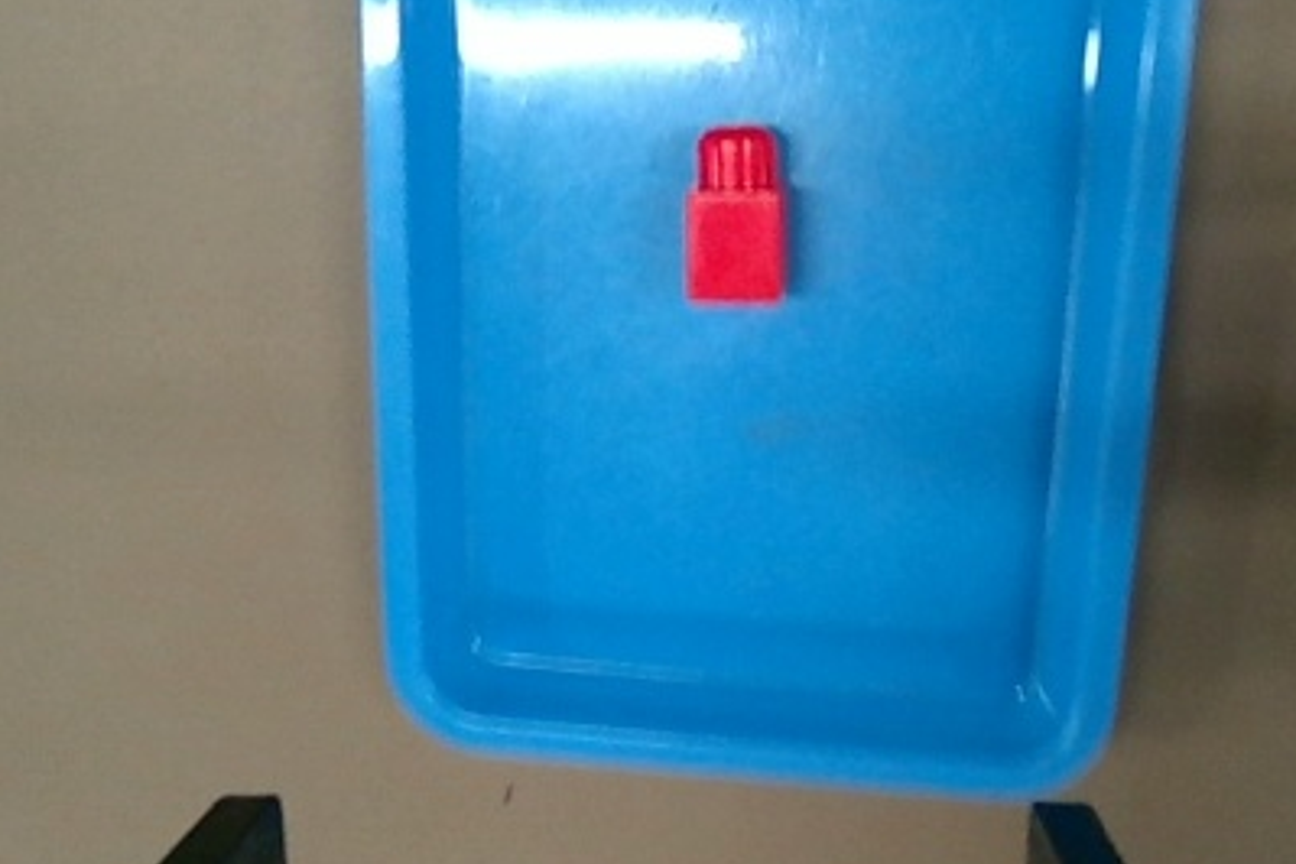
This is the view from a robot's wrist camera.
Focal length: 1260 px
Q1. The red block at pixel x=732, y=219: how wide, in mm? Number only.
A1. 33

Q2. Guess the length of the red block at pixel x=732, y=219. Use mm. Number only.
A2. 57

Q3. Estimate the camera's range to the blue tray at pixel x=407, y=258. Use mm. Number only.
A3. 425

